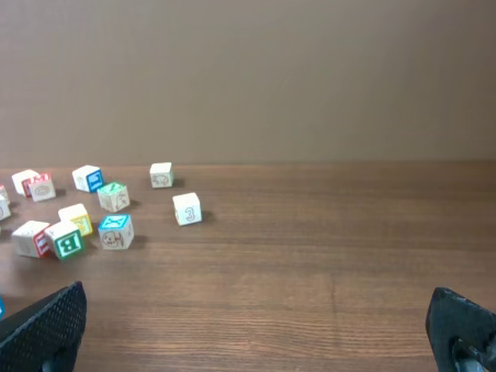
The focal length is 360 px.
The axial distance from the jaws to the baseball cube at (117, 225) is 27.7 centimeters.
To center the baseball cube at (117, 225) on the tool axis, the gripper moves 16.3 centimeters to the left and 15.5 centimeters down.
